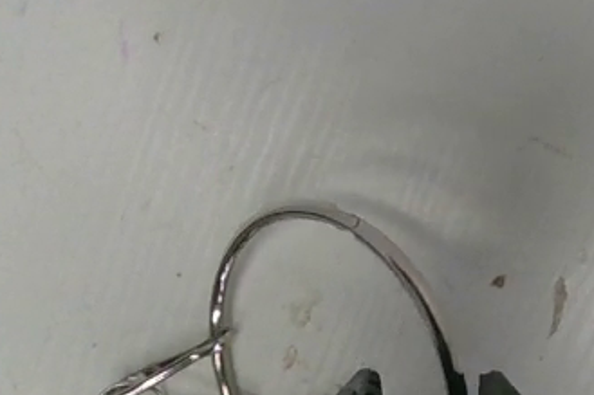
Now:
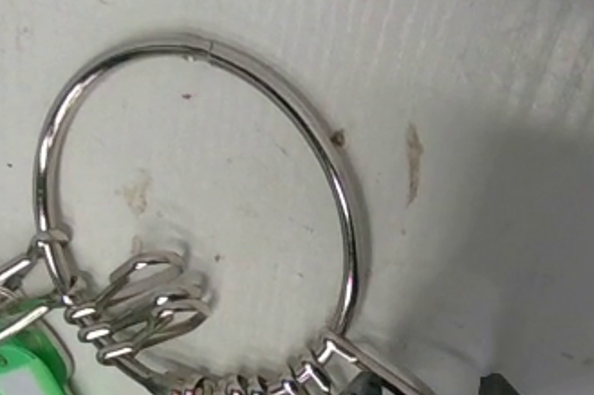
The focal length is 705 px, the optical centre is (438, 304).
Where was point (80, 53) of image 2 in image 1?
[277, 193]
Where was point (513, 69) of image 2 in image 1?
out of view
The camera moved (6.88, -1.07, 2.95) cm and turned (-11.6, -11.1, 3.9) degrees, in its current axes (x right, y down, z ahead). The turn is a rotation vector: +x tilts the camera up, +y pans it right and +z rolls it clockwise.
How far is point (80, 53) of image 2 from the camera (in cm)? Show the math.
In image 1: (277, 193)
Lens distortion: small
Corrected for the turn = (277, 193) rotated by (11.6, 11.1, -3.9) degrees = (400, 52)
Shift in x = 400 - 80 = 320 px
Pixels from centre = 400 - 438 = -38 px
Depth = (focal length * move right - pixels from centre * move ahead) / shift = (705 * 6.88 - (-38) * 2.95) / 320 = (4850.4 - (-112.1)) / 320 = 4962.5 / 320 = 15.5 cm
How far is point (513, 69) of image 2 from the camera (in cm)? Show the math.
In image 1: out of view, so can't triangulate
Depth by eye: about 12.8 cm
